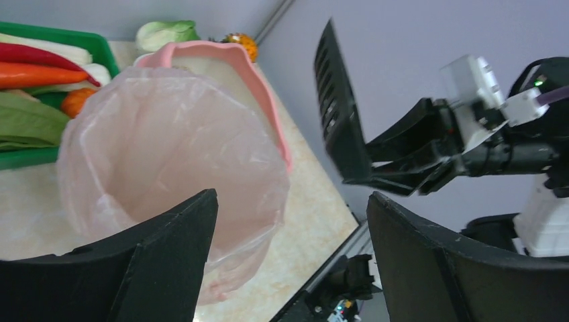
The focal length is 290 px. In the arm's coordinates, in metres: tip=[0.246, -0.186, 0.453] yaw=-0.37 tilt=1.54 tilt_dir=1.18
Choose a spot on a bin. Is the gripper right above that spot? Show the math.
Bin: at (168, 147)
Spot straight below the gripper: (116, 318)
Gap right in the image: about -0.033 m (measured parallel to the ground, though from here the point appears right of the landing spot)
Gap up in the image: about 0.175 m
Image right, in the arm's axes = (cos(yaw), sin(yaw)) = (cos(-0.37), sin(-0.37)) = (0.932, -0.362)
Image up, in the arm's axes = (-sin(yaw), cos(yaw)) = (0.362, 0.932)
Move = gap right * image right + gap up * image up = -0.033 * (0.932, -0.362) + 0.175 * (0.362, 0.932) = (0.033, 0.175) m
Goal = tip + move = (0.246, -0.186) + (0.033, 0.175) = (0.279, -0.011) m
Length of the move = sqrt(0.033^2 + 0.175^2) = 0.178 m
Lined up (within 0.02 m)? 0.178 >= 0.02, so no
